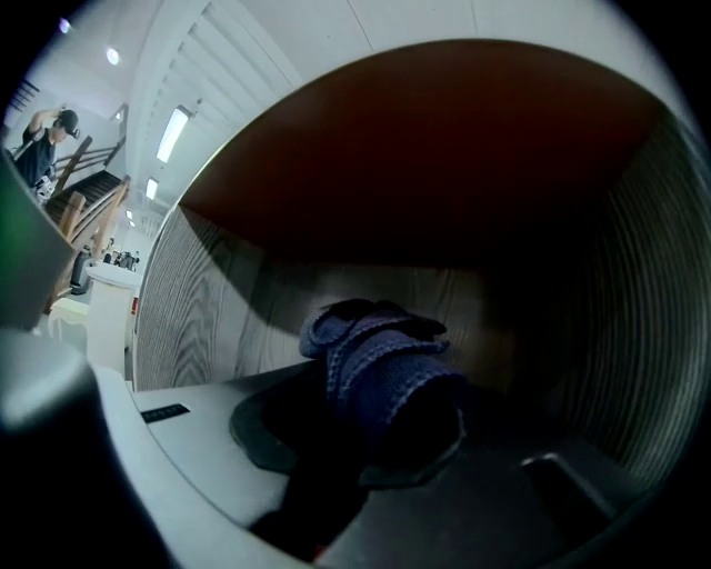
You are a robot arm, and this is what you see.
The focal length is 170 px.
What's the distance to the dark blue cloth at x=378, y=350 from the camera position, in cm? 7.2 centimeters
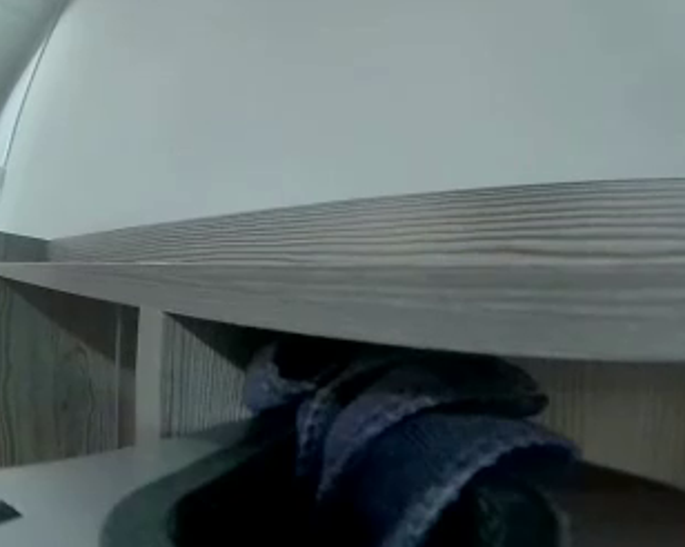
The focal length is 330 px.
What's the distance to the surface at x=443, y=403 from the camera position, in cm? 7.4 centimeters
